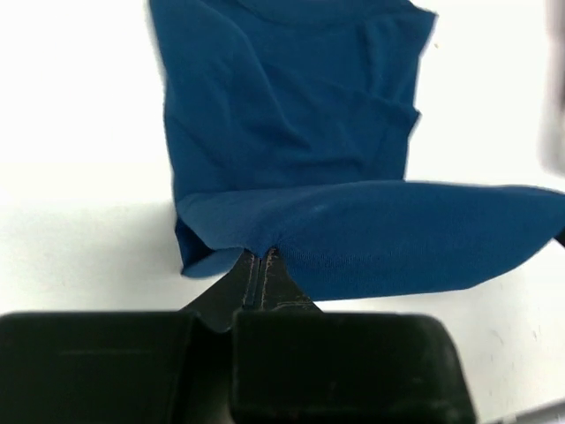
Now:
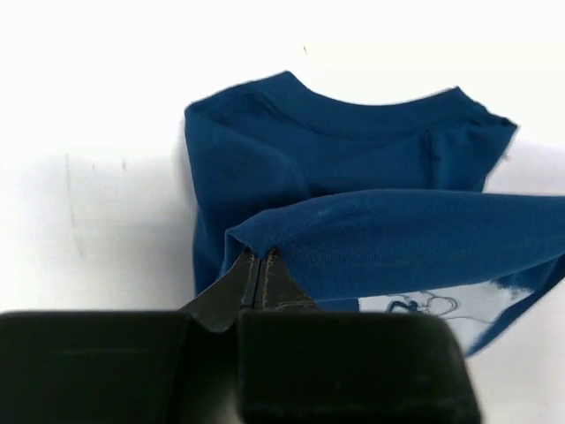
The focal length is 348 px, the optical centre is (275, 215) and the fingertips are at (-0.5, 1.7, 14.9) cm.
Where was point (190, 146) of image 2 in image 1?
[157, 21]
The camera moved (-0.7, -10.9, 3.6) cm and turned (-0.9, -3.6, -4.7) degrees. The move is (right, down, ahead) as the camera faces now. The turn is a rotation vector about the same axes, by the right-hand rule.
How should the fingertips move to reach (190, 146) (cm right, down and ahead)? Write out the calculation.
In image 1: (157, 21)
Lens distortion: small
Without the rotation = (157, 21) rotated by (0.9, 3.6, 4.7) degrees = (196, 9)
Shift in y = 9 − 146 = -137 px
Pixels from centre = 9 − 215 = -206 px
Depth = (focal length × move down − pixels from centre × move ahead) ÷ shift = (348 × (-10.9) − (-206) × 3.6) ÷ (-137) = (-3793.2 − (-741.6)) ÷ (-137) = -3051.6 ÷ (-137) = 22.3 cm
Right of the camera = (x − centre x) × depth ÷ focal length = (190 − 275) × 22.3 ÷ 348 = -5.4 cm
Down from the camera = (y − centre y) × depth ÷ focal length = (146 − 215) × 22.3 ÷ 348 = -4.4 cm
Offset = (right, down, depth) − fingertips = (-5.4, -4.4, 22.3) − (-0.5, 1.7, 14.9) = (-4.9, -6.1, 7.4) cm
Is that point where the fingertips would close? no
